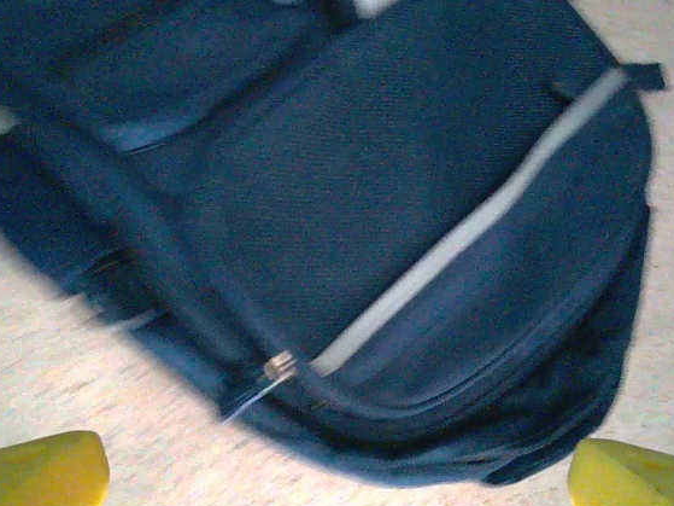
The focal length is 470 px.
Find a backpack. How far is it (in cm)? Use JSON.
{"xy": [427, 217], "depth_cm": 22.0}
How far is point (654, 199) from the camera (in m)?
0.383
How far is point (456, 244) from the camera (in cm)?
22.1
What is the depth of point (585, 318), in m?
0.272
